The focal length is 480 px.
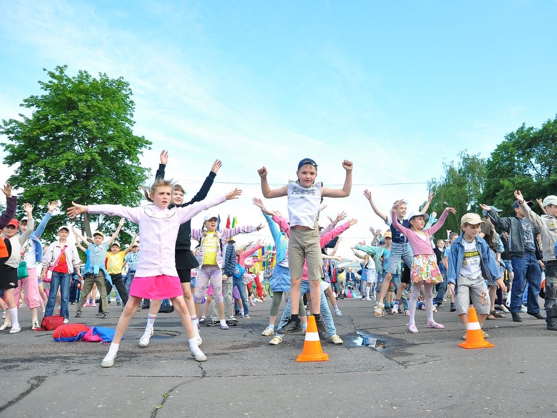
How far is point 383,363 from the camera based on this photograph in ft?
15.6

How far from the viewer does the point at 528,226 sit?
8703mm

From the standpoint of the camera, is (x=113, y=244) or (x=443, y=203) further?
(x=443, y=203)

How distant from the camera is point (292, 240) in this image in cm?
609

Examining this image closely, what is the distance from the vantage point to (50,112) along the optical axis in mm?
28812

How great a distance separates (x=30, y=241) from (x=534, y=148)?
4258 centimetres

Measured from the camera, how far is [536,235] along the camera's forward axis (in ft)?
34.1

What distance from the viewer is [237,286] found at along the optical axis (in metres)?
11.2

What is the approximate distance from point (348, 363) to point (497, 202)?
38.7 meters

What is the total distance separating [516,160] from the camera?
4194cm

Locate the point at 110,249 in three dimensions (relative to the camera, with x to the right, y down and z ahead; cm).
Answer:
(-483, 117, 1374)

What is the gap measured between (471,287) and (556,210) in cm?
274

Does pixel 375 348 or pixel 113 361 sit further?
pixel 375 348

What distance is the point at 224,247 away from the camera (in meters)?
9.35

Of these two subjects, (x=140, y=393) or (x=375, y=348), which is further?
(x=375, y=348)

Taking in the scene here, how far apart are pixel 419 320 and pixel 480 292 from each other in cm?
260

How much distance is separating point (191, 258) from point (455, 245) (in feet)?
12.4

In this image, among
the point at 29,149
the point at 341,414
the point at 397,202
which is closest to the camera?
the point at 341,414

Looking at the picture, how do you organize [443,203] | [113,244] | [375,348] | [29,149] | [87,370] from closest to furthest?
[87,370] → [375,348] → [113,244] → [29,149] → [443,203]

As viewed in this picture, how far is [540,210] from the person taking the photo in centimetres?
3747

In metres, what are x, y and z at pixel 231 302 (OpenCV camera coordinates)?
(-0.94, 1.87, 9.52)

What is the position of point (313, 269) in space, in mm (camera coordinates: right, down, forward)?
(439, 752, 5977)

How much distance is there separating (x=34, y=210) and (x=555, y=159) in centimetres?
3929
